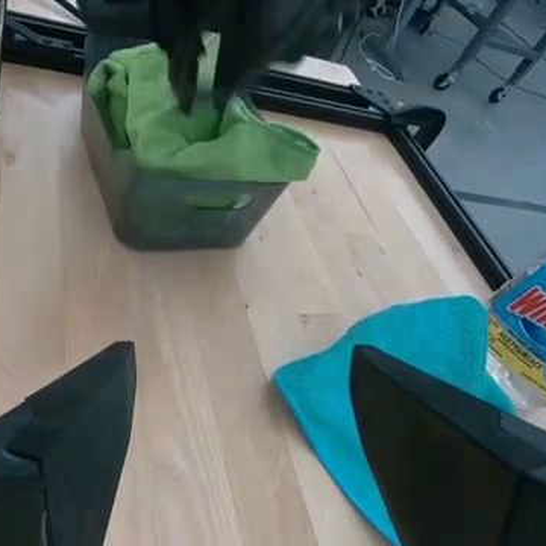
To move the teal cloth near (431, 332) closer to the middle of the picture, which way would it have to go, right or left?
left
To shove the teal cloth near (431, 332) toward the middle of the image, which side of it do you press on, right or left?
right
